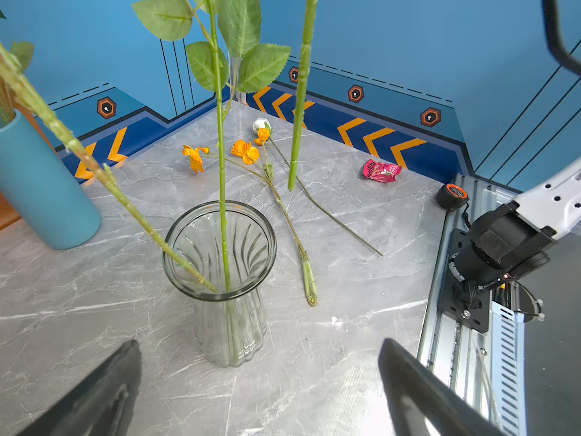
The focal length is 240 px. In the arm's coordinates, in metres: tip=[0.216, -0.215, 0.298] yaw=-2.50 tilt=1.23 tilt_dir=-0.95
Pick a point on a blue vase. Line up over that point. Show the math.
Blue vase: pixel (12, 153)
Going straight down, the gripper lands at: (249, 430)
Error right in the picture ≈ -0.318 m
Error up in the picture ≈ 0.253 m
Picture right, in the arm's axes = (cos(yaw), sin(yaw)) = (cos(-2.50), sin(-2.50)) = (-0.801, -0.598)
Picture up, in the arm's axes = (-sin(yaw), cos(yaw)) = (0.598, -0.801)
Move = error right * picture right + error up * picture up = -0.318 * (-0.801, -0.598) + 0.253 * (0.598, -0.801) = (0.406, -0.012) m
Goal = tip + move = (0.216, -0.215) + (0.406, -0.012) = (0.622, -0.227) m
Distance to move = sqrt(0.406^2 + (-0.012)^2) = 0.406 m
Lined up to begin with (within 0.02 m)? 0.406 >= 0.02, so no
